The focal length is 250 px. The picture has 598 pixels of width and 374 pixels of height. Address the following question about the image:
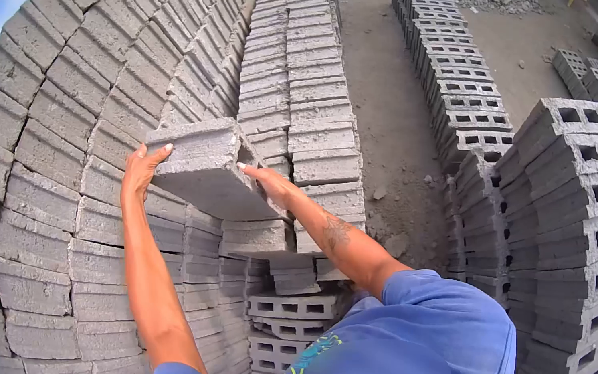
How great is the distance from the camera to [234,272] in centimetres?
104.6

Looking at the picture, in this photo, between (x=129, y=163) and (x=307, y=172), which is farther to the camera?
(x=307, y=172)

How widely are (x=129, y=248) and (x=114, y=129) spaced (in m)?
0.377

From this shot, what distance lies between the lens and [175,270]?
2.386ft

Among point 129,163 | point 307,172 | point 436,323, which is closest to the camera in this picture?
point 436,323

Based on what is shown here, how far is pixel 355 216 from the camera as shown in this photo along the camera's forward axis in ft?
2.234

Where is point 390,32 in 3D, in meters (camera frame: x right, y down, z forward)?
(0.785, -1.388, 1.770)

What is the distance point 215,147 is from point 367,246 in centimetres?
31.0

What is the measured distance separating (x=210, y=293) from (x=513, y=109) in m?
2.375

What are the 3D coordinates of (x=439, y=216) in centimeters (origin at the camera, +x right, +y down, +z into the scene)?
(78.4, 16.7, 121.1)

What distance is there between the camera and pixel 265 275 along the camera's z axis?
128.7 cm

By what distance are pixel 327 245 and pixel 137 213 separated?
1.125ft

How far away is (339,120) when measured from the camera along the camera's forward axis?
2.584 ft

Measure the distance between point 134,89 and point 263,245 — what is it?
614 millimetres

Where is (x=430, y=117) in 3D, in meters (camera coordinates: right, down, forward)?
(0.893, -0.483, 1.471)

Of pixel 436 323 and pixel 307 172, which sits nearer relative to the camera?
pixel 436 323

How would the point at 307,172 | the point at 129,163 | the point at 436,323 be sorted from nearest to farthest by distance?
the point at 436,323
the point at 129,163
the point at 307,172

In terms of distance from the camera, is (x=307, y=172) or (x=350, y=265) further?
(x=307, y=172)

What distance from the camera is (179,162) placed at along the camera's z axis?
0.392m

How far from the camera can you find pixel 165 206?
0.710 meters

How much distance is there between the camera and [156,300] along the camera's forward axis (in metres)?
0.284

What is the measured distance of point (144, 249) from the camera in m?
0.320

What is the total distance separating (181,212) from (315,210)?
1.755 feet
